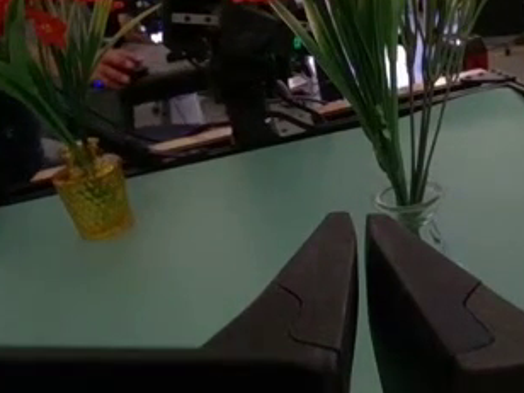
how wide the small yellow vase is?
about 6.6 cm
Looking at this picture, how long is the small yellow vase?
about 10.4 cm
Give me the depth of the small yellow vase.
about 57.5 cm
